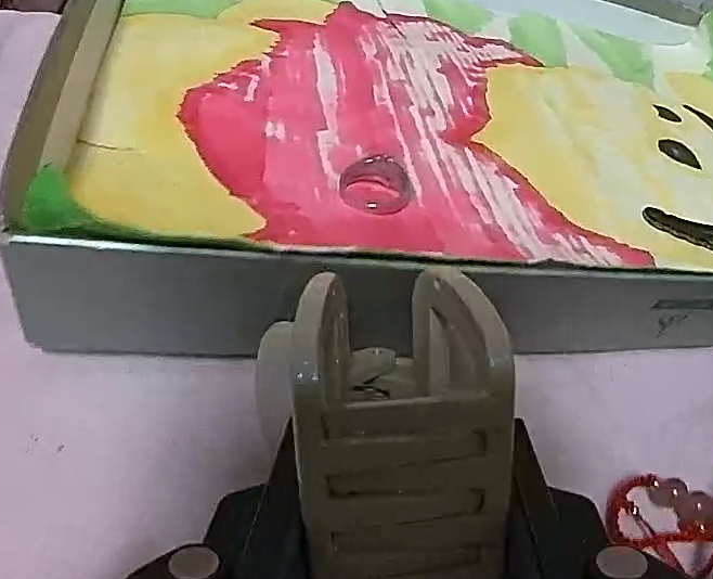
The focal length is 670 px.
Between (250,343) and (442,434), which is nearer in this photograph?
(442,434)

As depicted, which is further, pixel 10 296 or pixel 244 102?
pixel 244 102

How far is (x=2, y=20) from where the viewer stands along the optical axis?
9.49 inches

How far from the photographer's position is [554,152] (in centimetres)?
24.5

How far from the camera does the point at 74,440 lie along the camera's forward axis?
0.13m

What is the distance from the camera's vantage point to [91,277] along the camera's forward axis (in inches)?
4.94

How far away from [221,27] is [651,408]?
216mm

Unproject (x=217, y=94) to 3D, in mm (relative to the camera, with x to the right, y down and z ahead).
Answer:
(-49, -67, 222)

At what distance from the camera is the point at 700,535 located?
144 millimetres

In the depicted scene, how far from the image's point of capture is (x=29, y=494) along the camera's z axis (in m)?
0.12

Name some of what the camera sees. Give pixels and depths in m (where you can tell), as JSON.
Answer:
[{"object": "beige ladder-shaped clip", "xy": [390, 437], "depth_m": 0.086}, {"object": "red bead bracelet", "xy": [666, 507]}, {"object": "grey box", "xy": [164, 299], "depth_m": 0.133}, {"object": "clear pink ring", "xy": [371, 184]}]

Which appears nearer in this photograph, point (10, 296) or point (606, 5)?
point (10, 296)

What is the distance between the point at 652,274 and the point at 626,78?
0.21m

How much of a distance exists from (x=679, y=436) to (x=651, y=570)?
106mm

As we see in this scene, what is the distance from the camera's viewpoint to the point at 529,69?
0.29 m

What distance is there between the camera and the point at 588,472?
0.504ft

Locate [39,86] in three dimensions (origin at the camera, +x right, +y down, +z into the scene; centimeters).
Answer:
(-8.3, -5.1, 15.3)

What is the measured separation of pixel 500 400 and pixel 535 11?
325 millimetres
